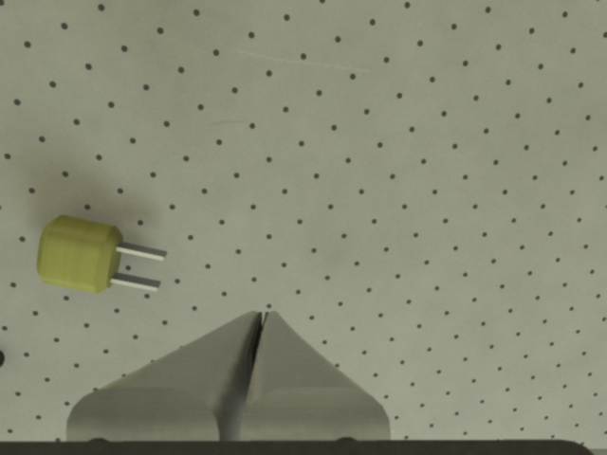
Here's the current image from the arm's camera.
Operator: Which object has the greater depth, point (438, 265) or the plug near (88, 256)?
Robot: point (438, 265)
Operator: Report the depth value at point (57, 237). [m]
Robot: around 0.134 m
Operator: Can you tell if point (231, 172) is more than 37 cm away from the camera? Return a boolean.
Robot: false
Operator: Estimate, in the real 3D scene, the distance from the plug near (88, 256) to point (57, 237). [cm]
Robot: around 1.2 cm
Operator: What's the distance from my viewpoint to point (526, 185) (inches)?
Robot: around 6.6 in
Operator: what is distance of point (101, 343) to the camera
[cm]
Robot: around 16.5 cm
